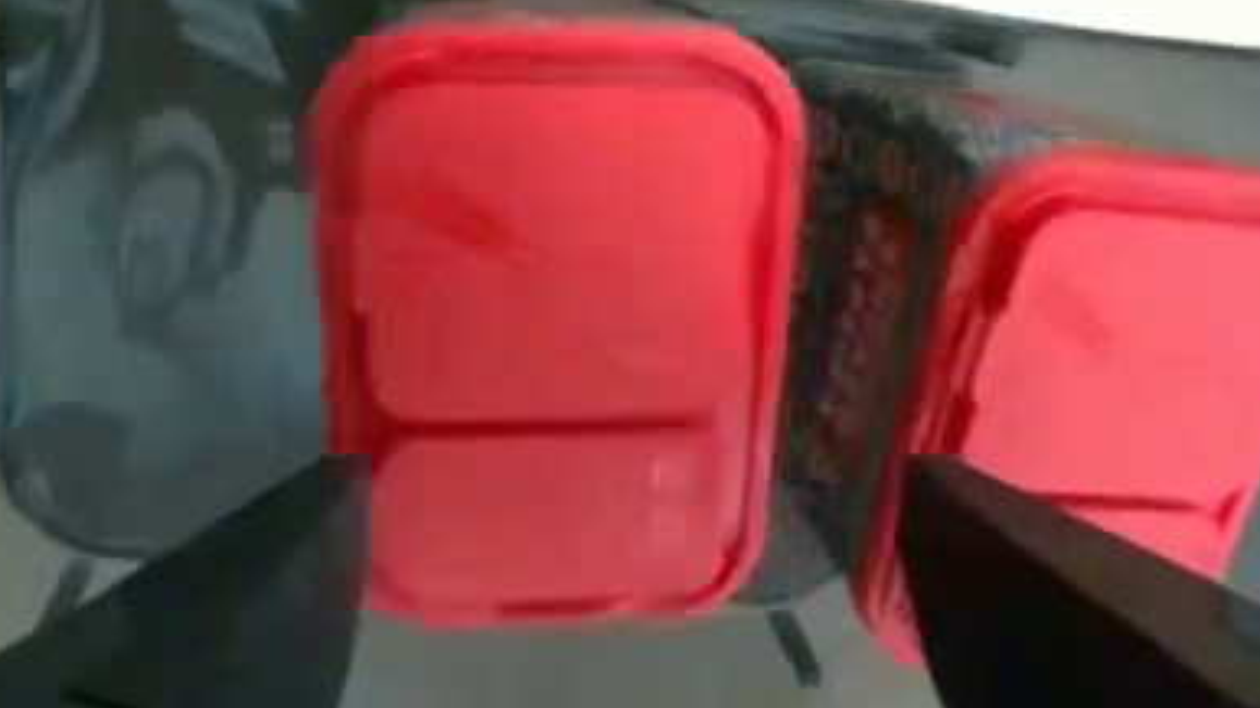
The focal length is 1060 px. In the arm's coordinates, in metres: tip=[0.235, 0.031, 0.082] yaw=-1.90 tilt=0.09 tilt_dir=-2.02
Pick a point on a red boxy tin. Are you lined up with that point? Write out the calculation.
Red boxy tin: pixel (1075, 305)
Where the gripper would land: (627, 469)
Offset right in the picture ≈ 0.050 m
Offset up in the picture ≈ 0.016 m
Picture right, in the arm's axes = (cos(yaw), sin(yaw)) = (cos(-1.90), sin(-1.90)) = (-0.323, -0.946)
Picture up, in the arm's axes = (-sin(yaw), cos(yaw)) = (0.946, -0.323)
Move = offset right × picture right + offset up × picture up = 0.050 × (-0.323, -0.946) + 0.016 × (0.946, -0.323) = (-0.001, -0.052) m
New position = tip + move = (0.235, 0.031) + (-0.001, -0.052) = (0.234, -0.021) m
Distance to move = √((-0.001)² + (-0.052)²) = 0.052 m
Lined up (within 0.02 m)? 0.052 ≥ 0.02, so no
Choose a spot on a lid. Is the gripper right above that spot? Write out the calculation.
Lid: pixel (563, 161)
Where the gripper would land: (627, 469)
Offset right in the picture ≈ -0.008 m
Offset up in the picture ≈ 0.034 m
Picture right, in the arm's axes = (cos(yaw), sin(yaw)) = (cos(-1.90), sin(-1.90)) = (-0.323, -0.946)
Picture up, in the arm's axes = (-sin(yaw), cos(yaw)) = (0.946, -0.323)
Move = offset right × picture right + offset up × picture up = -0.008 × (-0.323, -0.946) + 0.034 × (0.946, -0.323) = (0.035, -0.003) m
New position = tip + move = (0.235, 0.031) + (0.035, -0.003) = (0.270, 0.028) m
Distance to move = √(0.035² + (-0.003)²) = 0.035 m
Lined up (within 0.02 m)? 0.035 ≥ 0.02, so no
